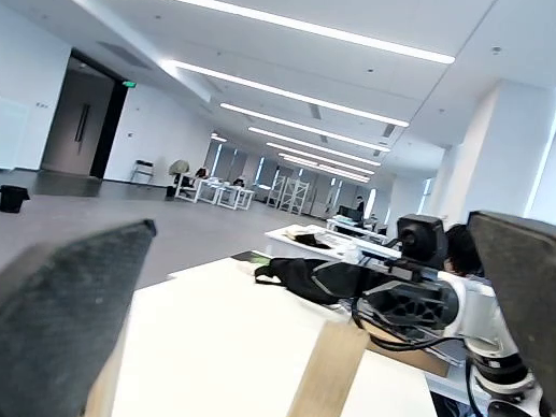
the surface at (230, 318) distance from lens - 741 millimeters
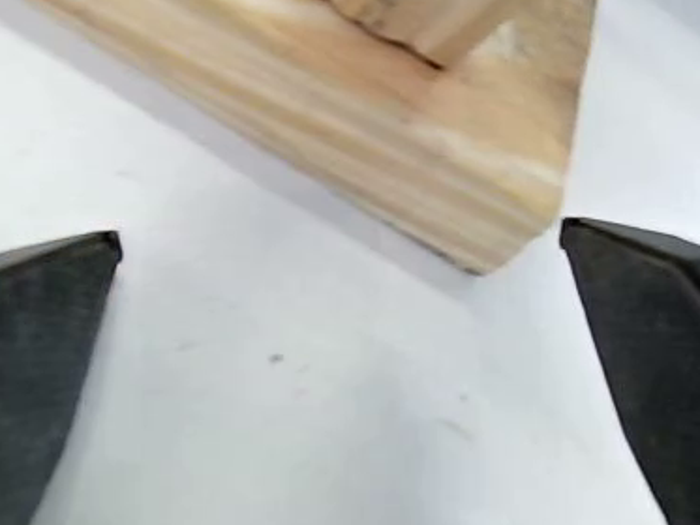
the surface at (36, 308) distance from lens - 73 millimeters
